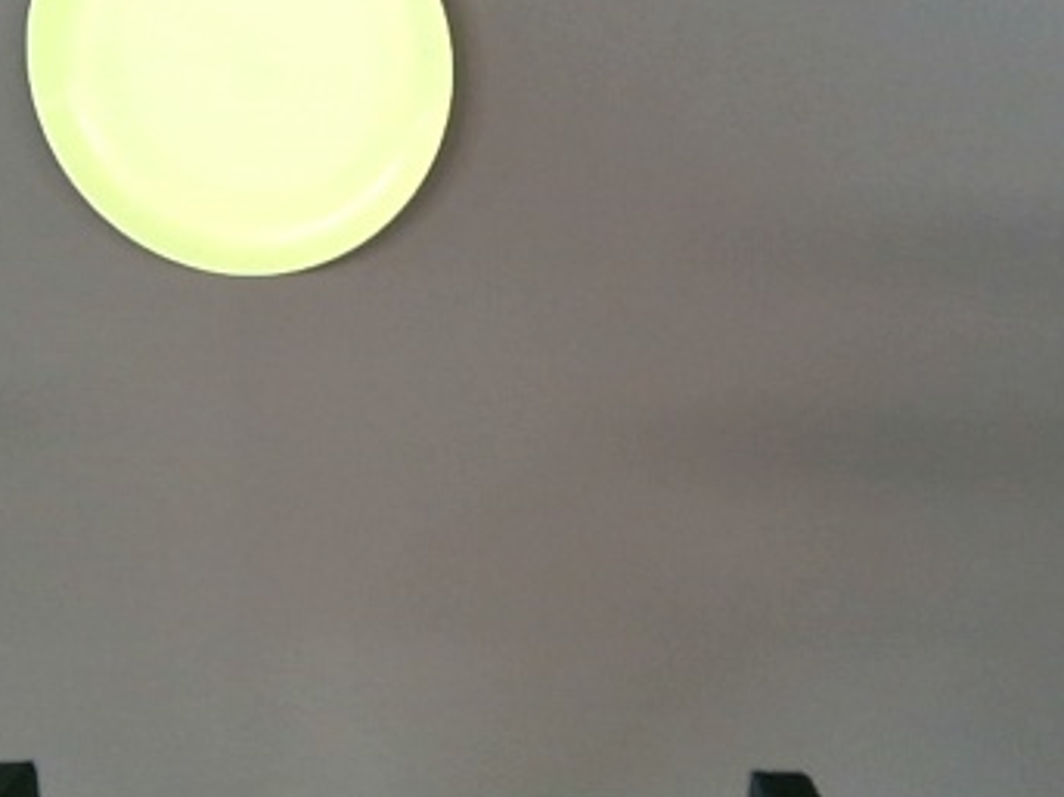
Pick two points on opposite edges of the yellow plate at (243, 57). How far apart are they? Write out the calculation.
Real size: about 18.8 cm
Edges: (26, 58), (454, 58)
Apparent size = 454 - 26 = 428 px
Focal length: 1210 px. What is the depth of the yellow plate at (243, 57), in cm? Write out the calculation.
Depth = focal length * real size / apparent size = 1210 * 18.8 / 428 = 53.1 cm
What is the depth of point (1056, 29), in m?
0.536
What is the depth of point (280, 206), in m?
0.558
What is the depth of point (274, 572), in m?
0.625
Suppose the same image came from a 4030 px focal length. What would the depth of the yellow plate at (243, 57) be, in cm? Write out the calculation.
Depth = focal length * real size / apparent size = 4030 * 18.8 / 428 = 177.0 cm
